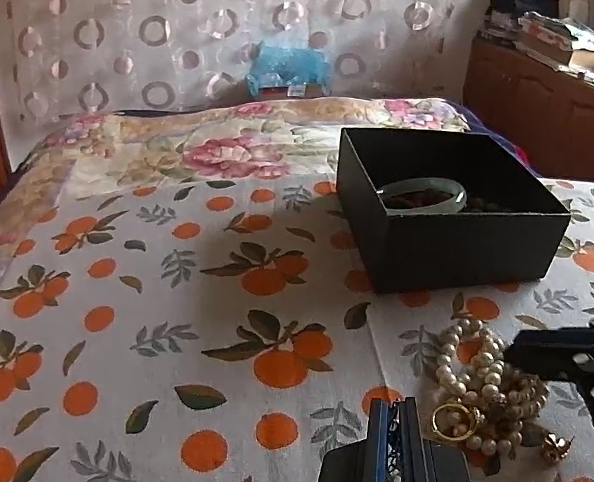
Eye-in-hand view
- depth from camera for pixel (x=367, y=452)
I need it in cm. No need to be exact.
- 9cm.
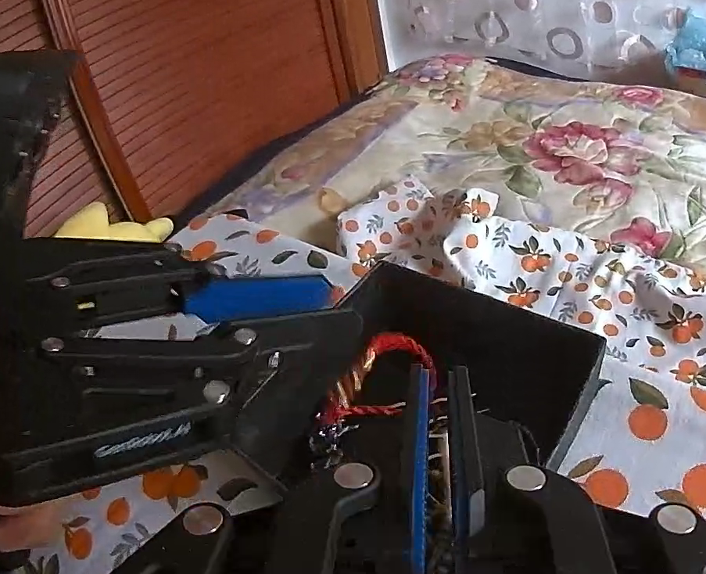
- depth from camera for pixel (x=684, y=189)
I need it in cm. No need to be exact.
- 73cm.
